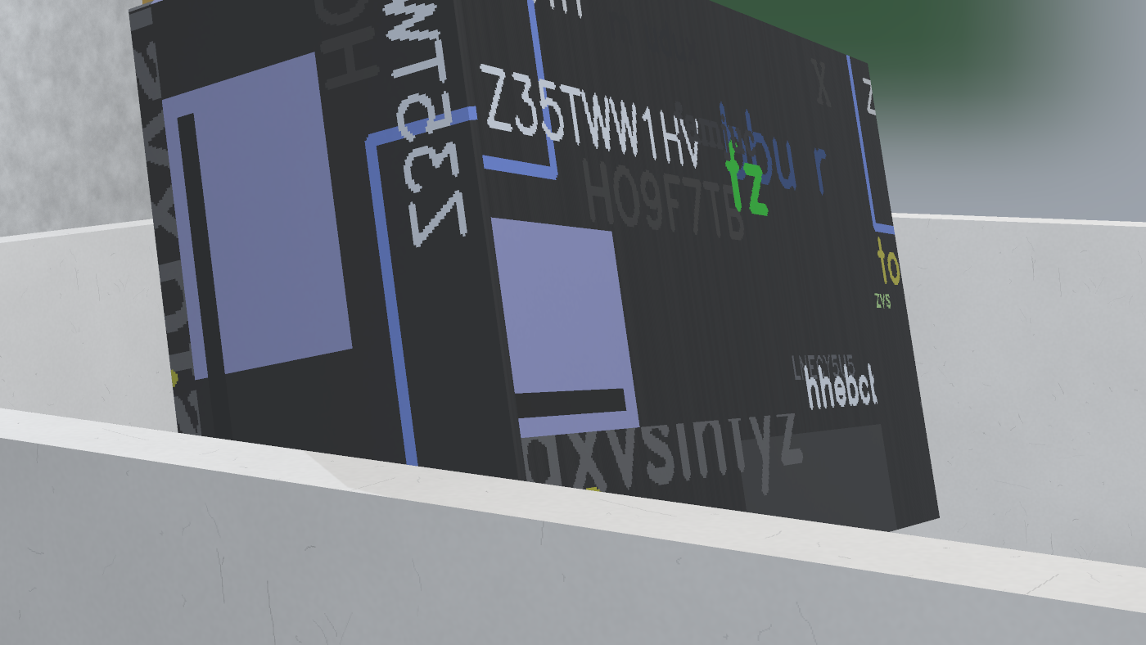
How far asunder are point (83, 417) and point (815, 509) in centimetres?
20.9

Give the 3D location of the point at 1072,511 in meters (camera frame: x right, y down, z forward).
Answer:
(0.125, 0.047, 0.424)

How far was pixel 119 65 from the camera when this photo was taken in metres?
3.903

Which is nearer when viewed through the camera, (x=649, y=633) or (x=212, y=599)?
(x=649, y=633)

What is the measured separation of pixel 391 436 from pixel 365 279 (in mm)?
23

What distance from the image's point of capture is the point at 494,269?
23.2 centimetres

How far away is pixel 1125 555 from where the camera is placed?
1.374ft

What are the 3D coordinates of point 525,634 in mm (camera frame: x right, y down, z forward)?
(-4, 29, 159)

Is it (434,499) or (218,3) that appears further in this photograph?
(218,3)

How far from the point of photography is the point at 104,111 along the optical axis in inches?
152.23

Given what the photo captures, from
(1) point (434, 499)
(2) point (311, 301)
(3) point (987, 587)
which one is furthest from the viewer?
(2) point (311, 301)

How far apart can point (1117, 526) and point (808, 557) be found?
0.300m

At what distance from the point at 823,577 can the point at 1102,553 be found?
0.303 metres

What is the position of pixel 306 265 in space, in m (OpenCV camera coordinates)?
(-0.039, -0.008, 0.248)

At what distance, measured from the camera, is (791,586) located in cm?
14.3

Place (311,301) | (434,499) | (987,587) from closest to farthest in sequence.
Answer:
(987,587)
(434,499)
(311,301)

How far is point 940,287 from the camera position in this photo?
0.434 metres

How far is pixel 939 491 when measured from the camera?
442 mm

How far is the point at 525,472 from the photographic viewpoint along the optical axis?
23.0 centimetres

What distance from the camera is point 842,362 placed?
1.103 feet

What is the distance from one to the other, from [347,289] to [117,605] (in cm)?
7.0

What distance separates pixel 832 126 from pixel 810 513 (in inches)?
3.46

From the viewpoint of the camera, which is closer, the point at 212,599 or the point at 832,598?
the point at 832,598
